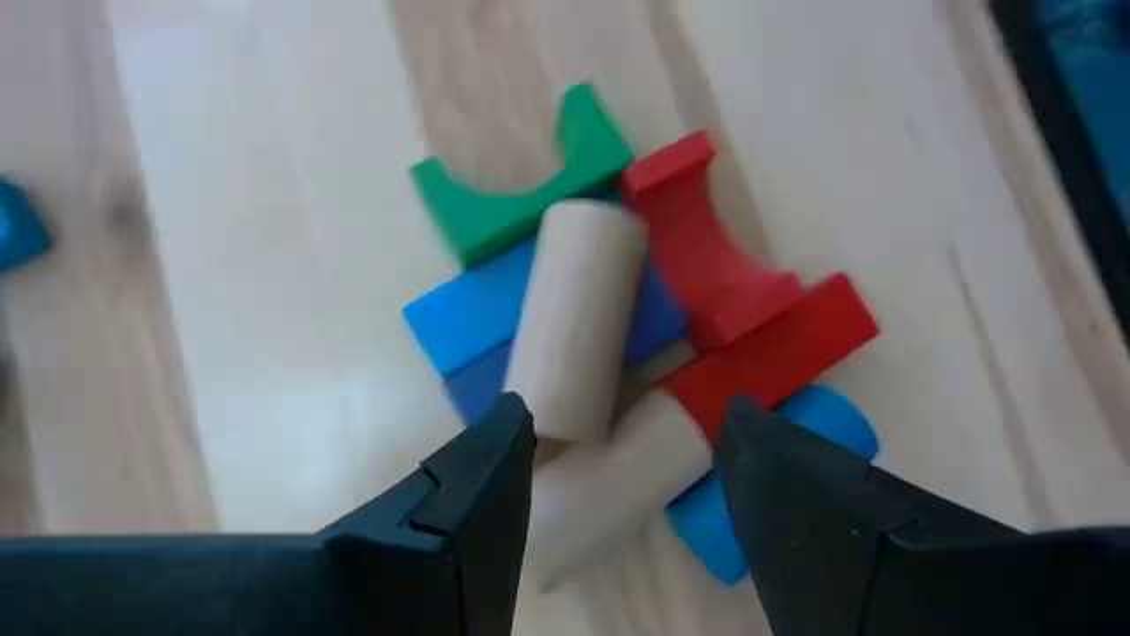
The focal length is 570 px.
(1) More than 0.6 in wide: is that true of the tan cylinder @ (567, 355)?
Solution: Yes.
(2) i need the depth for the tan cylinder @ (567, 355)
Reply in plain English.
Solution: I'd estimate 5.7 in.
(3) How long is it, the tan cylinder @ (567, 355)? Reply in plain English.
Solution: Estimated 2.4 in.
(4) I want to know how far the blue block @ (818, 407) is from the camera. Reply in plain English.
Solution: Close to 6.6 in.
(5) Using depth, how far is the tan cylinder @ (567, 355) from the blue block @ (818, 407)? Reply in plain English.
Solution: About 3.1 in, straight-line.
